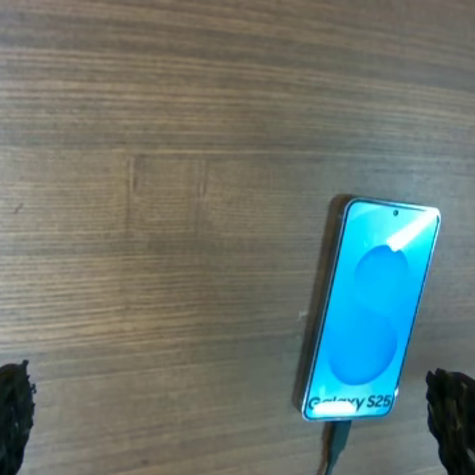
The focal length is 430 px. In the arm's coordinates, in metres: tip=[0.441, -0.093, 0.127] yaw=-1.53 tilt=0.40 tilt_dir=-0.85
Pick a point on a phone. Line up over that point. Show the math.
Phone: at (387, 231)
Going straight down, the gripper lands at: (153, 249)
Error right in the picture ≈ 0.140 m
Error up in the picture ≈ 0.004 m
Picture right, in the arm's axes = (cos(yaw), sin(yaw)) = (cos(-1.53), sin(-1.53)) = (0.041, -0.999)
Picture up, in the arm's axes = (-sin(yaw), cos(yaw)) = (0.999, 0.041)
Move = error right × picture right + error up × picture up = 0.140 × (0.041, -0.999) + 0.004 × (0.999, 0.041) = (0.010, -0.140) m
Target = tip + move = (0.441, -0.093) + (0.010, -0.140) = (0.451, -0.233) m
Length of the move = √(0.010² + (-0.140)²) = 0.140 m
Already lined up (within 0.02 m)? 0.140 ≥ 0.02, so no
